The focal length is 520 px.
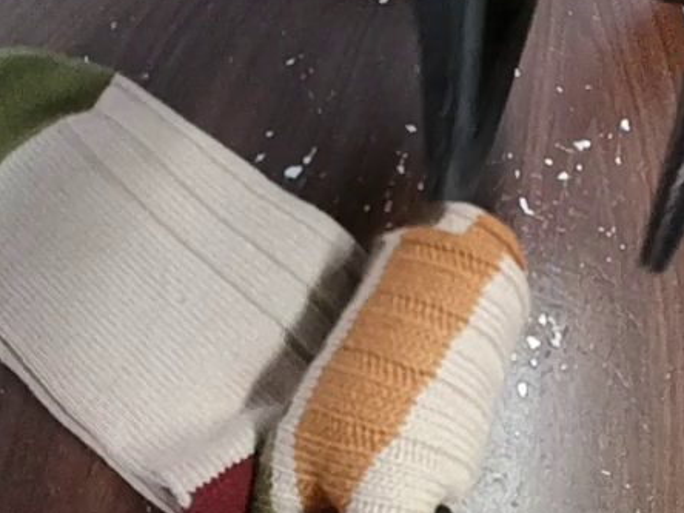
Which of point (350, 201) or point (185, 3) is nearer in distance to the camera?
point (350, 201)

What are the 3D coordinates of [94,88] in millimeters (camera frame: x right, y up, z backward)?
(-79, 53, -146)

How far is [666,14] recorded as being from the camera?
26.0 cm

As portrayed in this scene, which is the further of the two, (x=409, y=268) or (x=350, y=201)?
(x=350, y=201)

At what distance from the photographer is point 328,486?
8.1cm

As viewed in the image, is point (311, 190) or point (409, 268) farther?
point (311, 190)

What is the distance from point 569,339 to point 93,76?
0.556 feet

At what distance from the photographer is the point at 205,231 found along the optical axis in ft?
0.43

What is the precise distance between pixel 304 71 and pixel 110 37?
7.6 centimetres

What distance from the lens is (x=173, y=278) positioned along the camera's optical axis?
125mm

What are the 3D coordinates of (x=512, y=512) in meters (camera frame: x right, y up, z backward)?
(0.043, -0.065, -0.116)

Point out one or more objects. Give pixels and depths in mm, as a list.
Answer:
- socks (407, 358): 85 mm

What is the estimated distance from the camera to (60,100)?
0.461 ft

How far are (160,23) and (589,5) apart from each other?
21.8 centimetres

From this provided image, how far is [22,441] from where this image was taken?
0.11 metres

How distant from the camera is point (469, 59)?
0.301 feet

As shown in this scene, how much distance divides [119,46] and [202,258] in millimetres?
99

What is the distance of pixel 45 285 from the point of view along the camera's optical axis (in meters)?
0.12
